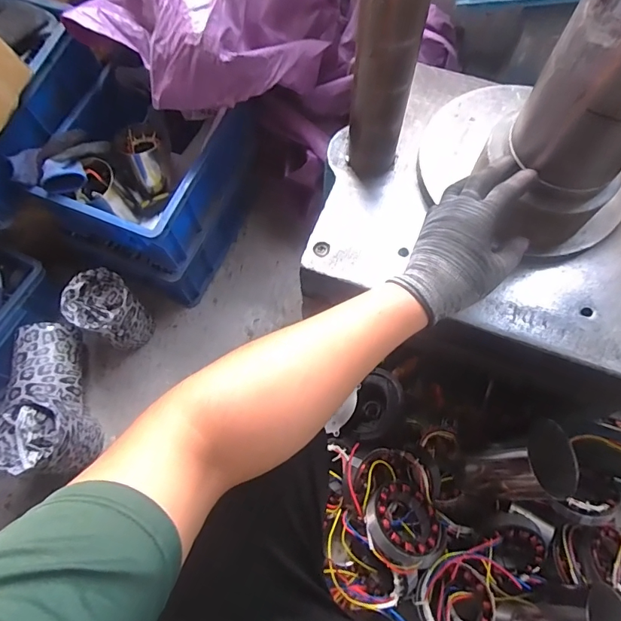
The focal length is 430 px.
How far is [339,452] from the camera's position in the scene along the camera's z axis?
748 millimetres

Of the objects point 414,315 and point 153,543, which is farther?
point 414,315

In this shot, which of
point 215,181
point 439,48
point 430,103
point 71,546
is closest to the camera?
point 71,546

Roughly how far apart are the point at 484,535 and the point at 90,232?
0.946 meters

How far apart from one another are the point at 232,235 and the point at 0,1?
0.595m

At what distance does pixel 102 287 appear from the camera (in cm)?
87.6

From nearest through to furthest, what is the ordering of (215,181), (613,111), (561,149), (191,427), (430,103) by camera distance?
(191,427), (613,111), (561,149), (430,103), (215,181)

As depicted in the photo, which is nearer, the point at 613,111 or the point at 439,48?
the point at 613,111

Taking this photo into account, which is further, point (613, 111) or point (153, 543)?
point (613, 111)

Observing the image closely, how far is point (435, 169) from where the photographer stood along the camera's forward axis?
0.570 metres

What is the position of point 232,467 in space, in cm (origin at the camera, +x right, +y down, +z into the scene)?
(-6.3, 12.7, 34.7)

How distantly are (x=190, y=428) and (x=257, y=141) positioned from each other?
0.733 metres

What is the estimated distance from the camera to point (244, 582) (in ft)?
1.348

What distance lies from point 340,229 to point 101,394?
64.8cm

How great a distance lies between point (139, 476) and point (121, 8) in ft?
2.600

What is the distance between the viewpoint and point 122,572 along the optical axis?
0.244 meters

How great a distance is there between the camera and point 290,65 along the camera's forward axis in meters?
0.727

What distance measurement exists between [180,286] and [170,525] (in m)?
0.655

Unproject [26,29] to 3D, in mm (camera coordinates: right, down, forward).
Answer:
(-498, -492, 779)

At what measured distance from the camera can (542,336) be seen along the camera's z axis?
0.498 metres

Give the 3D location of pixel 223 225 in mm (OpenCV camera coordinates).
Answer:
(-193, -187, 966)

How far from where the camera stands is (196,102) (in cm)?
69.4

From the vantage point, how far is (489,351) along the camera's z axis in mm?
884
